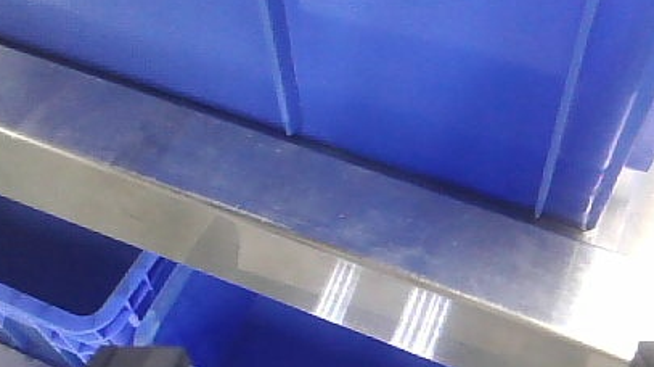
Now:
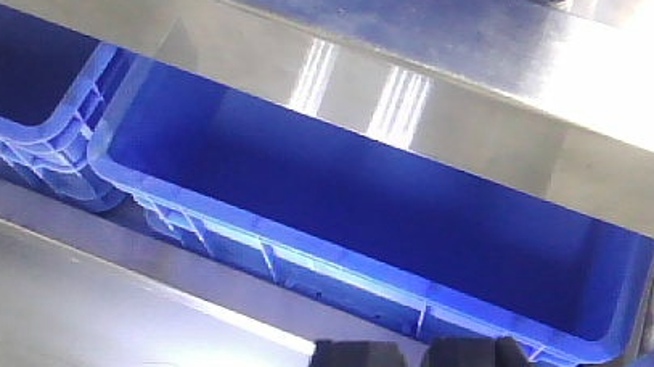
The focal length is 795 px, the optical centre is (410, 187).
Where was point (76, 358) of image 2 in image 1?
out of view
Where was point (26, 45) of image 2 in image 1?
[82, 235]
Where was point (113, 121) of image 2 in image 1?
[160, 311]
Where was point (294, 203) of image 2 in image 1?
out of view
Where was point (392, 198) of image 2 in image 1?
out of view
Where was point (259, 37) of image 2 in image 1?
[314, 265]
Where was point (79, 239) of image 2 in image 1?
out of view
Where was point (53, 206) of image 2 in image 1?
out of view
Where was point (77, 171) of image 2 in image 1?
hidden
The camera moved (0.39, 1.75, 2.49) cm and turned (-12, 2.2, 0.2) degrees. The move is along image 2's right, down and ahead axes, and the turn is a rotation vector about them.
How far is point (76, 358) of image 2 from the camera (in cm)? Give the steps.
In image 1: out of view, so can't triangulate
Estimated depth: about 101.6 cm
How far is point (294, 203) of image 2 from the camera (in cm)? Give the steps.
In image 1: out of view, so can't triangulate
Estimated depth: about 74.4 cm
